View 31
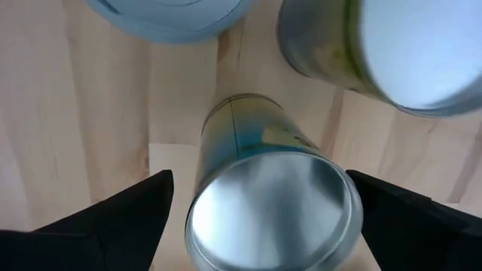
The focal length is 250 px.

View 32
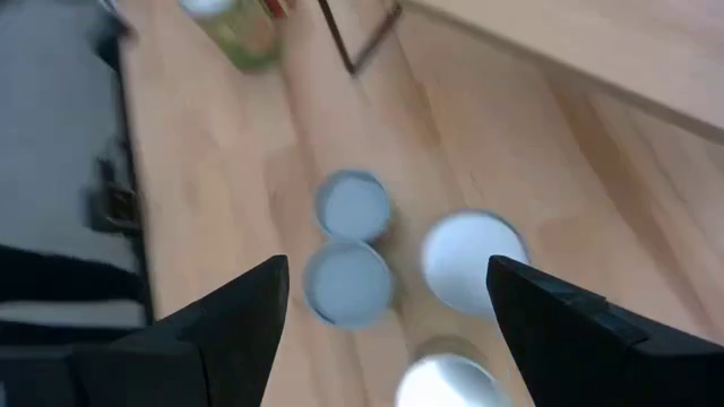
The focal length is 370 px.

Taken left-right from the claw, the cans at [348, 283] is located 1.9 centimeters to the left.
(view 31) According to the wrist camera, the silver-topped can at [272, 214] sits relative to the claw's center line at 0.7 centimeters down.
